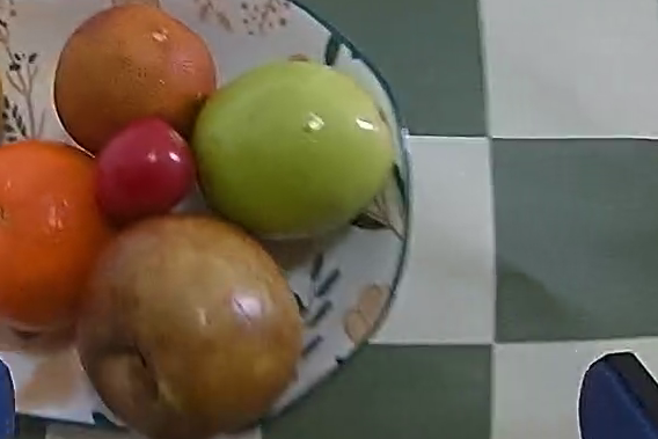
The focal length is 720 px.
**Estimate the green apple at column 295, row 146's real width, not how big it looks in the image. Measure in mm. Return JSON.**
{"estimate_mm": 57}

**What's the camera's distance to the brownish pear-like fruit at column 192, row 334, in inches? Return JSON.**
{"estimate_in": 6.9}

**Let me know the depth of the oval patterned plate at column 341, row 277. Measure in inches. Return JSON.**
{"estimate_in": 9.0}

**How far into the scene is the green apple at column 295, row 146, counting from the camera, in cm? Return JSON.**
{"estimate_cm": 20.4}

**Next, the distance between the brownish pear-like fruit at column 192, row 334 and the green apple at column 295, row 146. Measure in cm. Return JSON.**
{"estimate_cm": 6.2}

